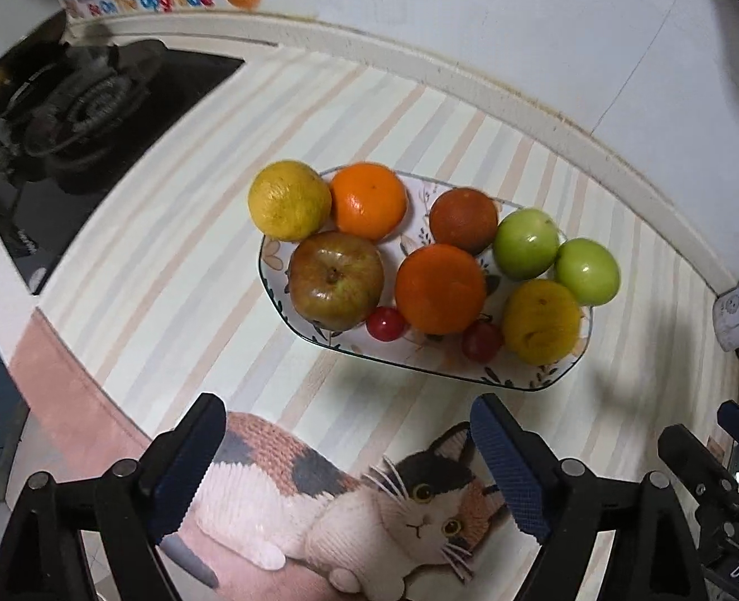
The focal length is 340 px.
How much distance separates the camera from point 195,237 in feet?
0.90

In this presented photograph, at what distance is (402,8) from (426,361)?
1.214 feet

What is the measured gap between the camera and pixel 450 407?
9.63 inches

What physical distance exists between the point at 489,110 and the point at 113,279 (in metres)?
0.44

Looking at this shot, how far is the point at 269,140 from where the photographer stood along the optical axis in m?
0.31

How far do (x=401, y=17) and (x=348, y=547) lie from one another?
0.51 metres

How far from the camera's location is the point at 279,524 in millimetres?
206

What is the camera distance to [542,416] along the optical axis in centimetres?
24.6

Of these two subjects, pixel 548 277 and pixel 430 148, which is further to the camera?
pixel 430 148

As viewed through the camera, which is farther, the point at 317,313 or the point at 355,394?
the point at 355,394

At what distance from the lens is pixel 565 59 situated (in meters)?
0.24

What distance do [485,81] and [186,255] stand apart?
362 millimetres

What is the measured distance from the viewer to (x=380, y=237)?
0.818 ft

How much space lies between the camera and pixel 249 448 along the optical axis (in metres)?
0.22

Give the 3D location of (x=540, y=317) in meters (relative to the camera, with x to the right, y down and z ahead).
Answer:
(0.113, 0.011, 0.206)

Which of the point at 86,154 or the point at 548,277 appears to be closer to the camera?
the point at 548,277

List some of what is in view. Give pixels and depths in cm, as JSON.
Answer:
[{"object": "yellow citrus", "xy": [289, 200], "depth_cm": 20.2}, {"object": "raised ledge", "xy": [512, 100], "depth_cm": 31.5}, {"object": "black gas stove", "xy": [82, 128], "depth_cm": 27.8}, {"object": "dark red fruit", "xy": [462, 219], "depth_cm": 23.3}, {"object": "patterned plate", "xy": [540, 382], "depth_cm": 22.8}, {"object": "brownish apple", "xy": [336, 278], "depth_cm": 20.1}]

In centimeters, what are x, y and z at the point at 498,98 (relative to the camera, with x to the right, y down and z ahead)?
(15.1, -22.8, 32.2)
